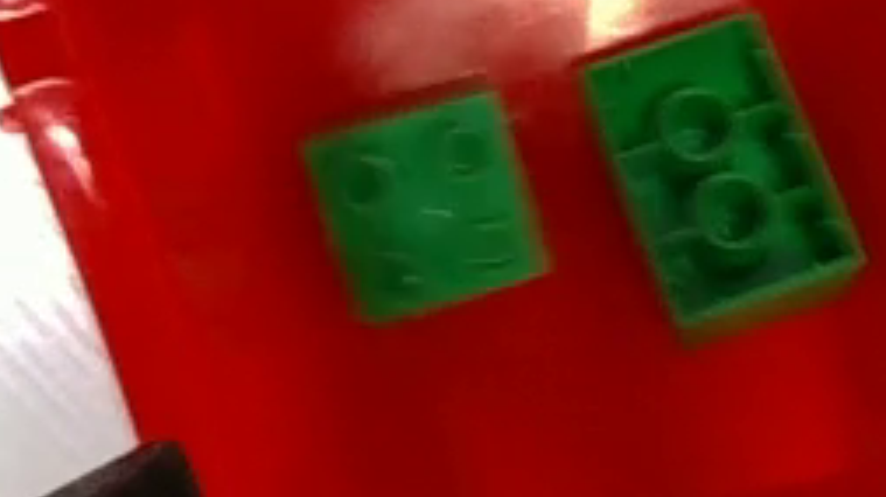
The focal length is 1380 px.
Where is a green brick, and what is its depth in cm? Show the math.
Pixel: (744, 222)
Opposite edges: (666, 40), (777, 308)
Span in the image = √((777 - 666)² + (308 - 40)²) = 290 px
Actual span ≈ 4.8 cm
Distance from the camera = focal length · actual span / span in the image = 1380 · 4.8 / 290 = 22.8 cm
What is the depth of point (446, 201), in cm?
21.6
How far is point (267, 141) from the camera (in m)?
0.228
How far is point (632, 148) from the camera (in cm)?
22.6
